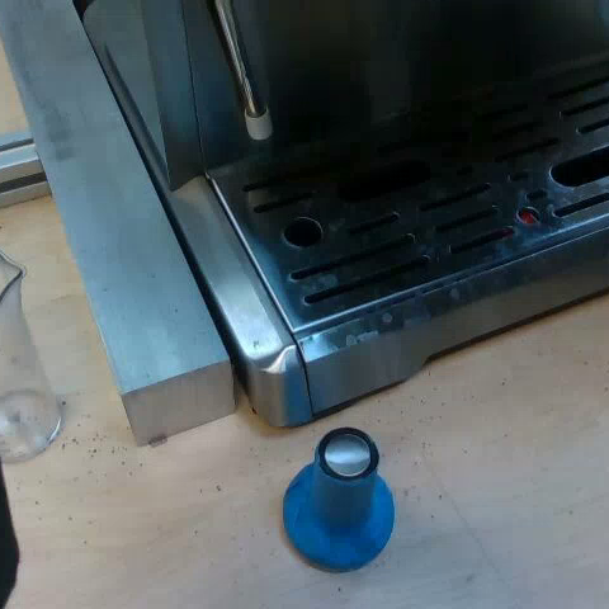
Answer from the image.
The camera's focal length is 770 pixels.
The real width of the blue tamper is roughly 49 mm.
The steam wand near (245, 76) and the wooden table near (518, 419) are 214 mm apart.
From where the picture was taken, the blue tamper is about 310 mm away.
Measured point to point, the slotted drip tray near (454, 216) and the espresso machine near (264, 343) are 123 mm apart.
